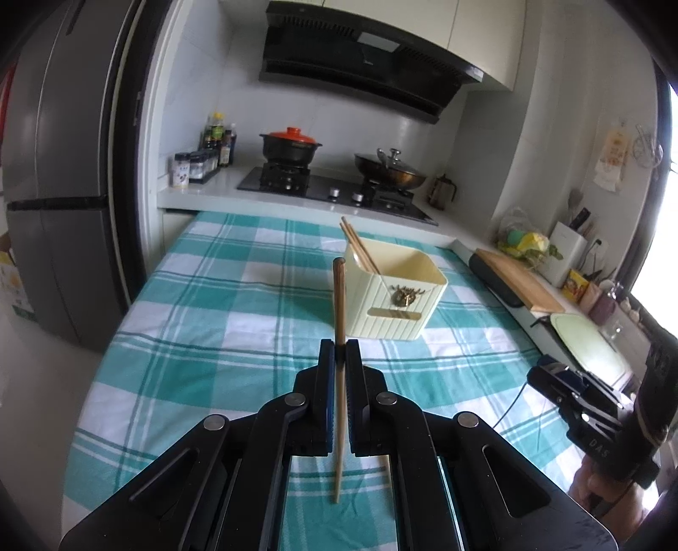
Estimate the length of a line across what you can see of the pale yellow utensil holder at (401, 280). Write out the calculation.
Physical size ≈ 17.6 cm
Edge pixels: (392, 339), (397, 244)
Apparent size = sqrt((397 - 392)^2 + (339 - 244)^2) = 95 px
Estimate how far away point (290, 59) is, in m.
0.789
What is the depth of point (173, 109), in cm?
55.4
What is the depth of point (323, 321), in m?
0.441
